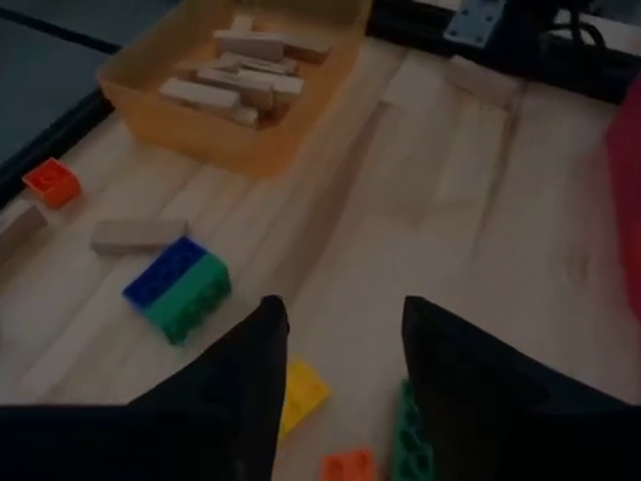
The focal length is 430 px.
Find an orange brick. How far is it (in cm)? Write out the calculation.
Position in the image: (52, 181)
Opposite edges: (38, 167), (70, 199)
Apparent size = sqrt((70 - 38)^2 + (199 - 167)^2) = 45 px
Physical size ≈ 3.9 cm
Depth = focal length * physical size / apparent size = 430 * 3.9 / 45 = 37.3 cm
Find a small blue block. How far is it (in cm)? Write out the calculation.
Position in the image: (182, 254)
Opposite edges: (131, 302), (194, 243)
Apparent size = sqrt((194 - 131)^2 + (302 - 243)^2) = 86 px
Physical size ≈ 6.3 cm
Depth = focal length * physical size / apparent size = 430 * 6.3 / 86 = 31.5 cm
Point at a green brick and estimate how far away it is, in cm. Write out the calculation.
Position in the image: (176, 313)
Opposite edges: (161, 328), (225, 269)
Apparent size = sqrt((225 - 161)^2 + (328 - 269)^2) = 87 px
Physical size ≈ 5.9 cm
Depth = focal length * physical size / apparent size = 430 * 5.9 / 87 = 29.2 cm
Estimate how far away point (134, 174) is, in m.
0.407
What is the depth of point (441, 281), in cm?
34.7
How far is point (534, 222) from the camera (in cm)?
38.3
